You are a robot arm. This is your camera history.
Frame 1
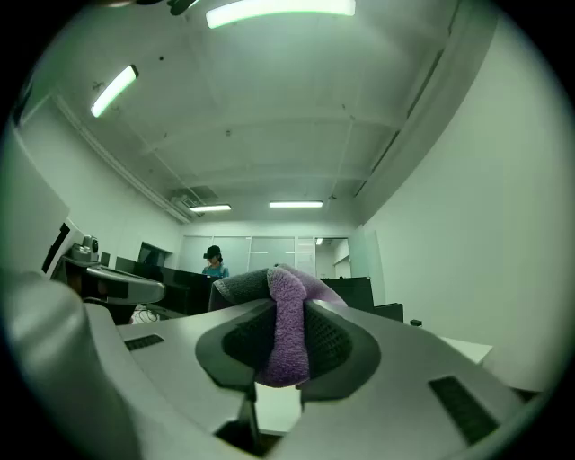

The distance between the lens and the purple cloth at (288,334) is 0.09 metres.
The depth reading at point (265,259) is 3.64 metres.
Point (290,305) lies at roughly 0.10 metres from the camera.
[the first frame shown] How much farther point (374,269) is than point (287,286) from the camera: 2.55 metres.
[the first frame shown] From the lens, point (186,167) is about 2.76 metres away.
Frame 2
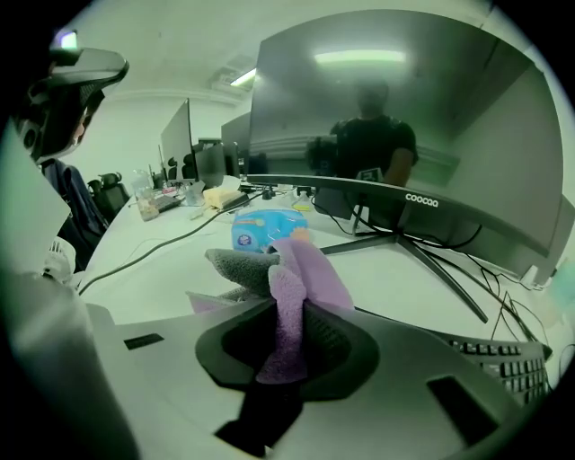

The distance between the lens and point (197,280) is 0.18 metres.
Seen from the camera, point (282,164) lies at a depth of 0.23 metres.
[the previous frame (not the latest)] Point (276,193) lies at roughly 3.96 metres from the camera.
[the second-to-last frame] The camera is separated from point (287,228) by 3.87 metres.
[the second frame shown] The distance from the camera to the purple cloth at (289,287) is 0.10 metres.
